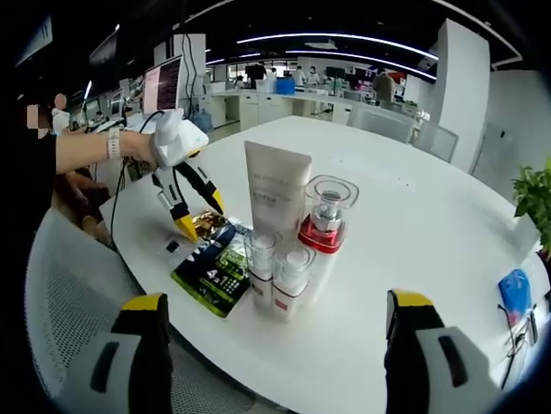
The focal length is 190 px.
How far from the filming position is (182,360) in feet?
0.52

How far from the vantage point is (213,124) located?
3355 mm

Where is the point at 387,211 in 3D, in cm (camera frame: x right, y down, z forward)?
(25.1, 0.9, 37.5)

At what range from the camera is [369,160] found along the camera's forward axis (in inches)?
23.53

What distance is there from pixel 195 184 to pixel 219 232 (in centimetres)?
9.6

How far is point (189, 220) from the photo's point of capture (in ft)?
0.93

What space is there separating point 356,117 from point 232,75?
524.6cm

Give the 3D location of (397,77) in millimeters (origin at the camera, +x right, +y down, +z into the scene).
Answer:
(3342, -3590, 3528)

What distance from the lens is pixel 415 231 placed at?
1.055 feet

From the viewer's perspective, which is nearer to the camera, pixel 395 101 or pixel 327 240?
pixel 327 240

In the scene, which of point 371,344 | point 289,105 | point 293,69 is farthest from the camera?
point 293,69

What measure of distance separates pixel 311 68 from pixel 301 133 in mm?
5468

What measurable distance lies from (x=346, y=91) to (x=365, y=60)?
2237mm

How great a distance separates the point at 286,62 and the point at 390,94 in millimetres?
3524

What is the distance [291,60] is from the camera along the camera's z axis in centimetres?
461.4

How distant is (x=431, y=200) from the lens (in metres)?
0.41

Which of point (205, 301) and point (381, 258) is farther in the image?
point (381, 258)

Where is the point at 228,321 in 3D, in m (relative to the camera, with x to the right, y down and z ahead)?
(-0.059, 0.141, 0.201)

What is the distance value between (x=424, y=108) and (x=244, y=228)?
571.0 cm

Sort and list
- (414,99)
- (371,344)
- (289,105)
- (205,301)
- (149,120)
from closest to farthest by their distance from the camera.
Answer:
1. (371,344)
2. (205,301)
3. (149,120)
4. (289,105)
5. (414,99)

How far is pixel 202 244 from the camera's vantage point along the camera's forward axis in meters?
0.30

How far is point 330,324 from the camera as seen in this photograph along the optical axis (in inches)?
7.74
